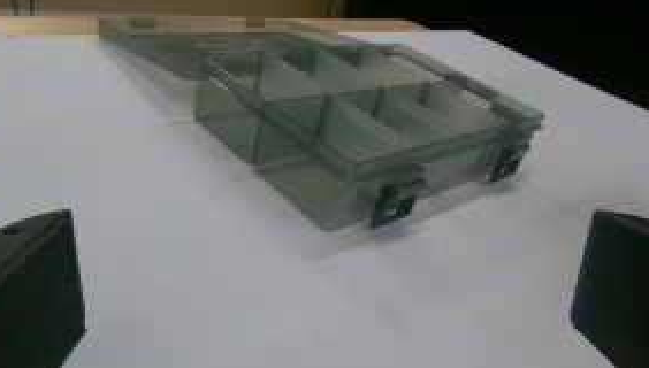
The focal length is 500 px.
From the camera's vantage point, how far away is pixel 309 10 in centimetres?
200.8

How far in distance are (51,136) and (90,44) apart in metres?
0.142

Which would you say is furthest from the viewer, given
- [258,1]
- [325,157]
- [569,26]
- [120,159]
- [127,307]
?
[258,1]

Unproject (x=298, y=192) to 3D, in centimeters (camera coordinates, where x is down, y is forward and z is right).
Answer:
(0.4, 25.3, -1.4)

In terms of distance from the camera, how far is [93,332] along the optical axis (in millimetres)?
160

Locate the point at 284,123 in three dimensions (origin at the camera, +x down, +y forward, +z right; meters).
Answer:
(-0.029, 0.245, -0.020)

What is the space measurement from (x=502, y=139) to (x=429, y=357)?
16.8 centimetres

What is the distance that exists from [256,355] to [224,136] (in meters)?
0.150

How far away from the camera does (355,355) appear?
18.5 cm

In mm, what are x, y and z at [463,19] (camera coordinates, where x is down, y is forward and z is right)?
(-442, 1426, 371)

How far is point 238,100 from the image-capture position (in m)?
0.264

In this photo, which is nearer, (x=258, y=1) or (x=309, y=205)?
(x=309, y=205)

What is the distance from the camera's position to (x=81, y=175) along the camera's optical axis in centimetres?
23.0

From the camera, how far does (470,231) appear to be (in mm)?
285

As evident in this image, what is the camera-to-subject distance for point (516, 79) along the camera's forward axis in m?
0.589

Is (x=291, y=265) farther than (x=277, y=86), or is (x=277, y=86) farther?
(x=277, y=86)

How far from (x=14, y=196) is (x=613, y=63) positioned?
4.051 ft

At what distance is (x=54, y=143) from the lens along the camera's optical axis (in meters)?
0.246

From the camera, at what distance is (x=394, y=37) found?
0.610 metres

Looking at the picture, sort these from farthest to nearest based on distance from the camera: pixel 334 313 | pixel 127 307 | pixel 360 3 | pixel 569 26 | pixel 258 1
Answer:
pixel 258 1 > pixel 360 3 > pixel 569 26 > pixel 334 313 > pixel 127 307

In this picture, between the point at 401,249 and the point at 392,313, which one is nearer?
the point at 392,313

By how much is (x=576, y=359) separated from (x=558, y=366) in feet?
0.042

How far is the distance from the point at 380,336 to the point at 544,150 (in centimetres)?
28.5
